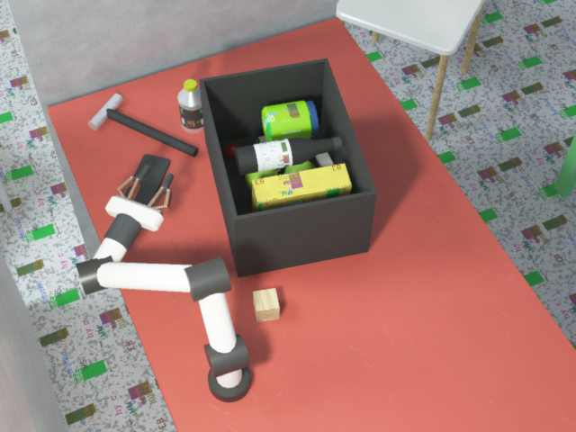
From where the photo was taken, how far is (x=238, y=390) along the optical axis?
5.870 feet

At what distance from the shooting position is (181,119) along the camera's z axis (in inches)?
86.93

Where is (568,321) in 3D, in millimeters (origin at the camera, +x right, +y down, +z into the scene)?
(896, 338, 2872)

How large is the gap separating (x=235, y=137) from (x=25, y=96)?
1515 mm

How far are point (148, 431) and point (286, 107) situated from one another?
3.742ft

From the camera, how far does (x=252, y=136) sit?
2.215 metres

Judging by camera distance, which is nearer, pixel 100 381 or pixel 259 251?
pixel 259 251

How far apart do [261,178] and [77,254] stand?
127.0cm

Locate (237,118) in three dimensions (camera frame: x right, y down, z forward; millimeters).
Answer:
(-122, -234, 2150)

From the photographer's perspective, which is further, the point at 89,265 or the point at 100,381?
the point at 100,381

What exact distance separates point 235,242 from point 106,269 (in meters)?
0.273

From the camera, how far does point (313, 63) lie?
2060 millimetres

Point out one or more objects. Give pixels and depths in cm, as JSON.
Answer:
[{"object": "cube", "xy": [265, 305], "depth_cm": 188.6}]

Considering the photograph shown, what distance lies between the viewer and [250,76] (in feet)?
6.718

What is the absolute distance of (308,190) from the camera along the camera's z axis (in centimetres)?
192.1

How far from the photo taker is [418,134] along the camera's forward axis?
222.7 centimetres

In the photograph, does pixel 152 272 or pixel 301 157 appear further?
pixel 301 157

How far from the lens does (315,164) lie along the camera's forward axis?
2.166 m
